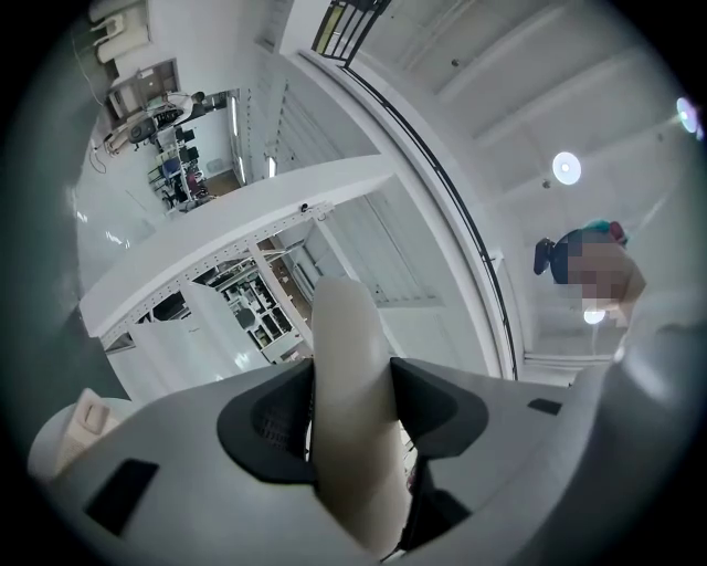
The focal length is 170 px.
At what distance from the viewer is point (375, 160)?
1.147 meters

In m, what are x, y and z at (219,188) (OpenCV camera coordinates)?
(-4.814, -3.305, 4.677)

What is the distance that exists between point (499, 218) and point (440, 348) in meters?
2.619

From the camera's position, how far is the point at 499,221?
7.926 feet

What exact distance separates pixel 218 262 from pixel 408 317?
261.6 cm

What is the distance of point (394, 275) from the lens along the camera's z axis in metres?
2.361

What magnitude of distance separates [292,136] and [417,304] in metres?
3.394

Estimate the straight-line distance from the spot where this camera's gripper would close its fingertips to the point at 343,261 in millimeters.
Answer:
920

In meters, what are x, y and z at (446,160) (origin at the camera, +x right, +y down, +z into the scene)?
(1.878, -2.335, 2.614)

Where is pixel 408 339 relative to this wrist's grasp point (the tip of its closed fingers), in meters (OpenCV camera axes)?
(1.083, 1.122, 2.904)

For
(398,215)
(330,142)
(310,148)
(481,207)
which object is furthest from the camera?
(481,207)

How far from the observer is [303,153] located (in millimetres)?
2326

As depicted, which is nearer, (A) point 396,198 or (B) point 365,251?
(A) point 396,198

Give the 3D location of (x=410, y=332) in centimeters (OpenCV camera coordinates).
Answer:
(105.8, 95.8, 282.9)

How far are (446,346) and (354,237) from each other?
7.376ft

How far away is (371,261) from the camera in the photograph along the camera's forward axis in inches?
102.70

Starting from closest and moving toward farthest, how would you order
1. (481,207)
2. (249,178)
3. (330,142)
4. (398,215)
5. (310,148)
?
(398,215) < (330,142) < (310,148) < (481,207) < (249,178)

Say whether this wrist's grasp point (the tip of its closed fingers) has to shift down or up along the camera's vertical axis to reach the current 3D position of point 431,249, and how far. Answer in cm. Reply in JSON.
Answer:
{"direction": "up", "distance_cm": 31.6}

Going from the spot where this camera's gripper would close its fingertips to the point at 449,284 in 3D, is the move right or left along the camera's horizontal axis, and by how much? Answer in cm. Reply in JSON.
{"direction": "right", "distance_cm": 89.5}

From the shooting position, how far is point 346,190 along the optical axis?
41.50 inches

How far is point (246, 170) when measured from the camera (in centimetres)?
462.6

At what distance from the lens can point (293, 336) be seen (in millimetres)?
5307

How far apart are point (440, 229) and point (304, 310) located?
4936 millimetres

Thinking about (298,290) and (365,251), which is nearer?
(365,251)

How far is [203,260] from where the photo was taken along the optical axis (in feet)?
2.258

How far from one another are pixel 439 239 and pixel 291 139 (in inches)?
117.58
